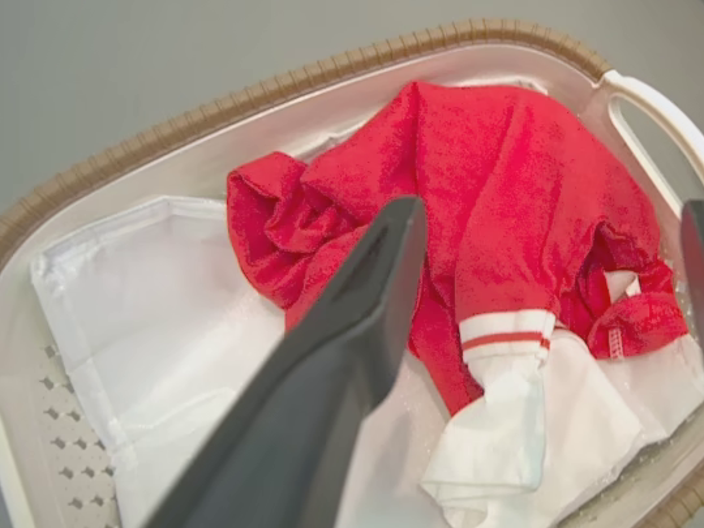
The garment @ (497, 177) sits 27.1 centimetres from the camera.
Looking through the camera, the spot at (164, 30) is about 48.3 centimetres away.
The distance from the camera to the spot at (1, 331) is 28.5 centimetres.
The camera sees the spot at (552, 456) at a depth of 27.0 centimetres.
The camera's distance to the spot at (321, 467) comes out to 7.4 centimetres.
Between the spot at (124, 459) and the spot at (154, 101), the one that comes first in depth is the spot at (124, 459).
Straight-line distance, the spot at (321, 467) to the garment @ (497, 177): 21.6 centimetres.
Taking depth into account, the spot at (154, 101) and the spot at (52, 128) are 6.4 centimetres apart.
